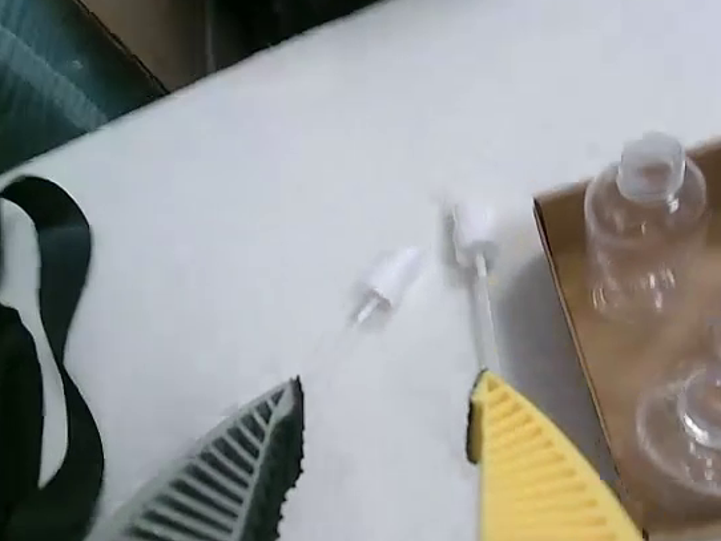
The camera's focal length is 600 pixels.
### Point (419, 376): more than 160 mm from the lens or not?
yes

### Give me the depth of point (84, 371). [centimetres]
39.4 cm.

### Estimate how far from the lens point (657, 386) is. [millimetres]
I'd estimate 275 mm.

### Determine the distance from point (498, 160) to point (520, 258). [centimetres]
They're about 7.0 cm apart.

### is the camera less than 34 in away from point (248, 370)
yes

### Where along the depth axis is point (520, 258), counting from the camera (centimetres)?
Approximately 32.7 cm.

